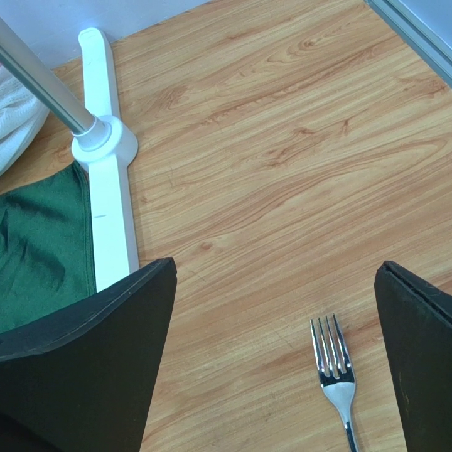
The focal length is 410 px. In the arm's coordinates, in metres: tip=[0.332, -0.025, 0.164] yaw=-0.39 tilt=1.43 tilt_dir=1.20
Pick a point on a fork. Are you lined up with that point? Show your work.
Fork: pixel (334, 369)
Spot straight below the gripper: (318, 362)
Error right in the image ~ 0.010 m
Error up in the image ~ -0.004 m
Image right, in the arm's axes = (cos(yaw), sin(yaw)) = (cos(-0.39), sin(-0.39)) = (0.925, -0.380)
Image up, in the arm's axes = (-sin(yaw), cos(yaw)) = (0.380, 0.925)
Move = error right * image right + error up * image up = 0.010 * (0.925, -0.380) + (-0.004) * (0.380, 0.925) = (0.008, -0.007) m
Goal = tip + move = (0.332, -0.025) + (0.008, -0.007) = (0.340, -0.032) m
Distance to move = sqrt(0.008**2 + (-0.007)**2) = 0.011 m
Lined up (within 0.02 m)? 0.011 < 0.02, so yes
